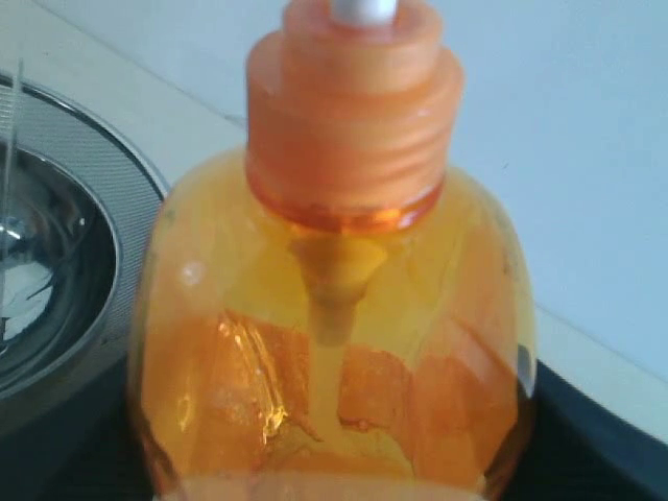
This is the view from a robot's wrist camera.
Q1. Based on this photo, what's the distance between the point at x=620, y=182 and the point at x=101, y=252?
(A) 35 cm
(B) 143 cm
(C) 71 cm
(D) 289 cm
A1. (A)

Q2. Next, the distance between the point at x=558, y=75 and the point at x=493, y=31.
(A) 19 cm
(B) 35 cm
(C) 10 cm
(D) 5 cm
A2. (D)

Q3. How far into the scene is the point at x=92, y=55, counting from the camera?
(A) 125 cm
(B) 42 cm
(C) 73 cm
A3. (B)

